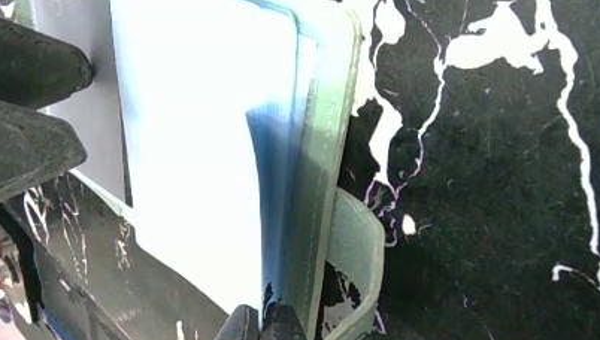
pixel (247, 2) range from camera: 6.1 in
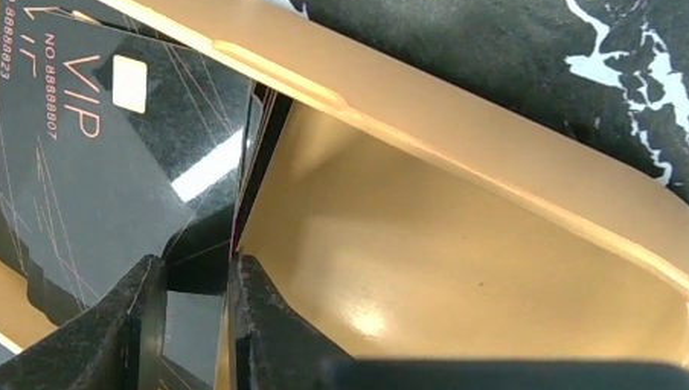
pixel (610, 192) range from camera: 4.4 in
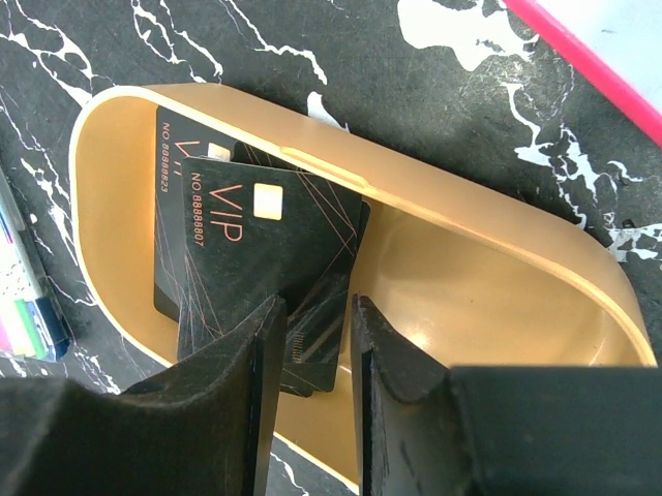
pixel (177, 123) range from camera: 5.6 in
